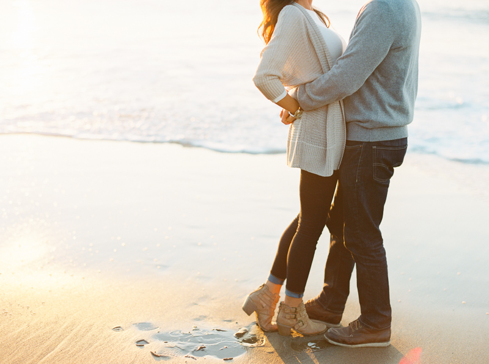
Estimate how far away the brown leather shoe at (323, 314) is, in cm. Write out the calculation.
Edges: (305, 302), (340, 326)
Physical span across the line of sight ≈ 20.5 cm
Span in the image = √((340 - 305)² + (326 - 302)²) = 42 px
Focal length ≈ 450 px
Distance = focal length × physical span / span in the image = 450 × 20.5 / 42 = 219.6 cm
